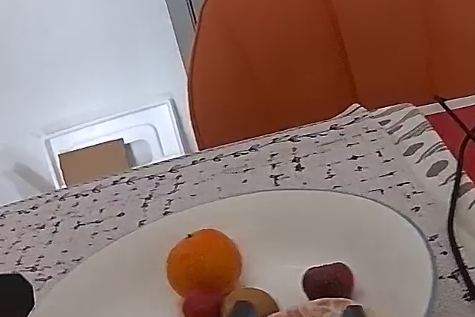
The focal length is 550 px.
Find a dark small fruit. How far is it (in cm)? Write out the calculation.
Position in the image: (331, 281)
Edges: (302, 281), (353, 280)
Apparent size = √((353 − 302)² + (281 − 280)²) = 51 px
True size ≈ 2.5 cm
Distance = focal length × true size ÷ apparent size = 550 × 2.5 ÷ 51 = 27.0 cm
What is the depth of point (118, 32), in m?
1.64
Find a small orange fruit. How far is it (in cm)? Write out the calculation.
Position in the image: (204, 261)
Edges: (166, 264), (241, 260)
Apparent size = √((241 − 166)² + (264 − 260)²) = 75 px
True size ≈ 4.1 cm
Distance = focal length × true size ÷ apparent size = 550 × 4.1 ÷ 75 = 30.1 cm
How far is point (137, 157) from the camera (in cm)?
177.2
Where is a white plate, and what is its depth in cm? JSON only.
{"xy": [114, 301], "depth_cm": 29.6}
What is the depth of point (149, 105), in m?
1.74
